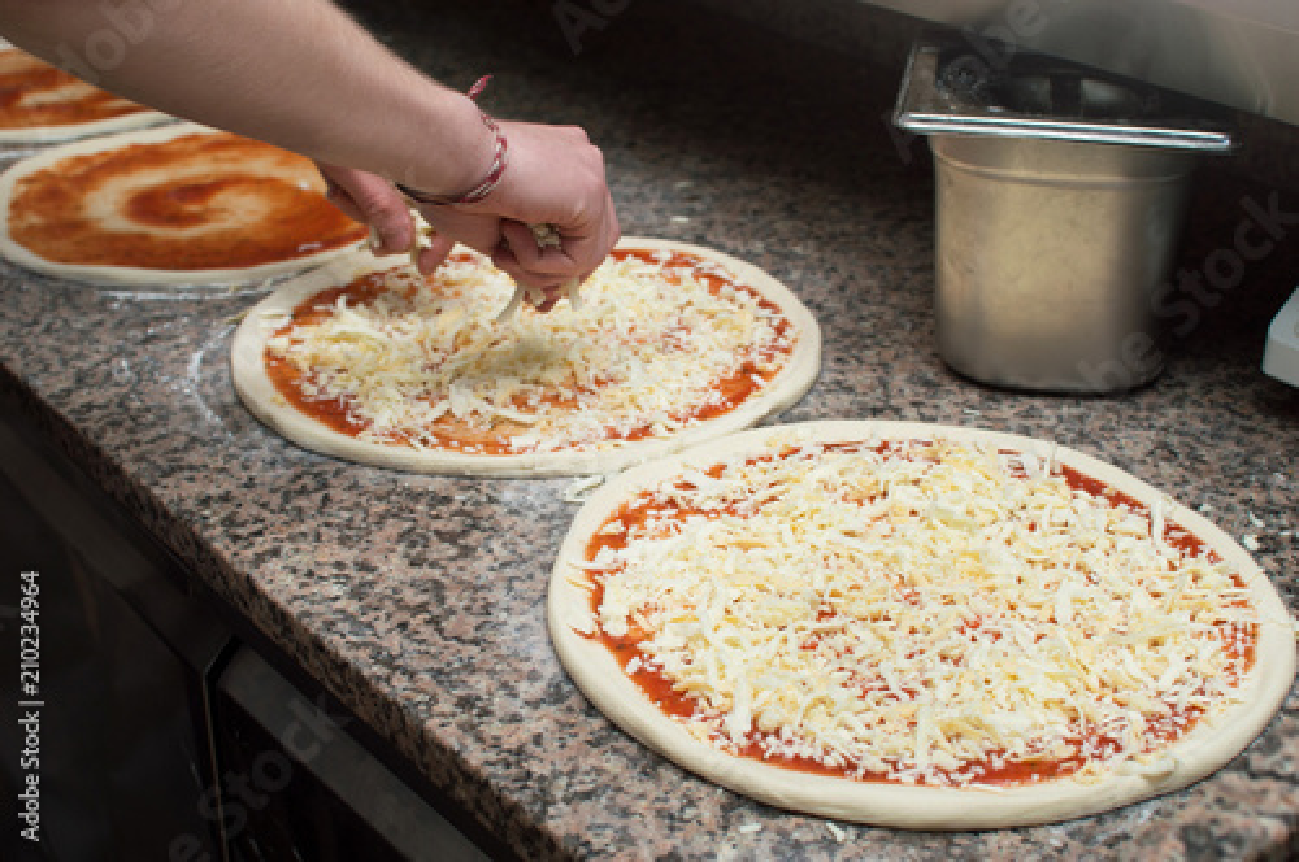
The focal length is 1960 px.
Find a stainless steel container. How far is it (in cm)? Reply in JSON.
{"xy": [1050, 219], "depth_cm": 97.0}
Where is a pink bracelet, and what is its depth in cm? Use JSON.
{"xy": [489, 175], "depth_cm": 95.2}
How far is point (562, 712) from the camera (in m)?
0.85
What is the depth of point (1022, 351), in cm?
102.1
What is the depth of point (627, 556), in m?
0.91
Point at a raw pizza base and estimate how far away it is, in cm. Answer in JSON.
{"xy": [533, 460], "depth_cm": 98.7}
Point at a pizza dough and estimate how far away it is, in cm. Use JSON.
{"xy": [528, 364], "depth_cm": 106.9}
